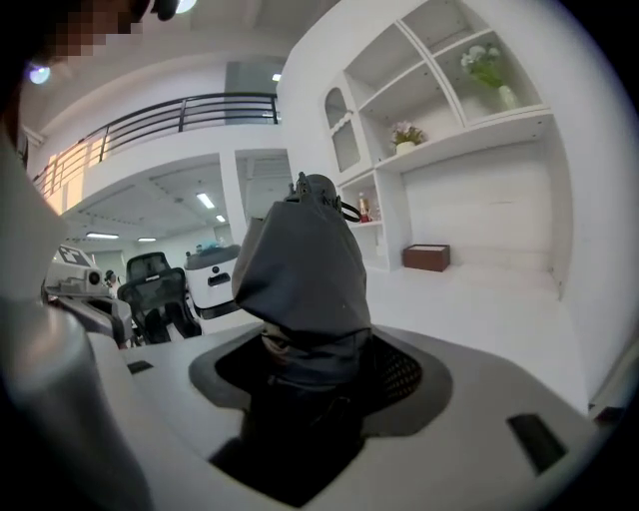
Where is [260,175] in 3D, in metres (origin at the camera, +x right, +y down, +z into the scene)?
(-1.363, -1.728, 3.039)

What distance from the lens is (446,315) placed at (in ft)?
1.058

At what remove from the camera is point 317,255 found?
8.3cm

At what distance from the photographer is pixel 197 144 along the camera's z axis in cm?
147.4

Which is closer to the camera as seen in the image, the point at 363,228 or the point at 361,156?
the point at 361,156

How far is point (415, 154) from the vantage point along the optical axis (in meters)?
0.477

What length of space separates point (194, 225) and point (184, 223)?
30.6 centimetres

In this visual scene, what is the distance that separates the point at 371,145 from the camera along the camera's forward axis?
0.620 meters

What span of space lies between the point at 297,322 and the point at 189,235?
5.351 meters

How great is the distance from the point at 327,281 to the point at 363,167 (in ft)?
2.471

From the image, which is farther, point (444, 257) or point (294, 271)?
point (444, 257)

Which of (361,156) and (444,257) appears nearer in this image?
(444,257)

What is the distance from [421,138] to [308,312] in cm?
88.4

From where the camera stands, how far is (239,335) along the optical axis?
0.078 meters

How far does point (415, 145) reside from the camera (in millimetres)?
547

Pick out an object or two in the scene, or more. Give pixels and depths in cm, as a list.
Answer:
- umbrella [305,290]: 7.5 cm

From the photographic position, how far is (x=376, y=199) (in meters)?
0.845

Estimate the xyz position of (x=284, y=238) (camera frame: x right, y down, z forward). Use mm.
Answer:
(-20, -8, 81)
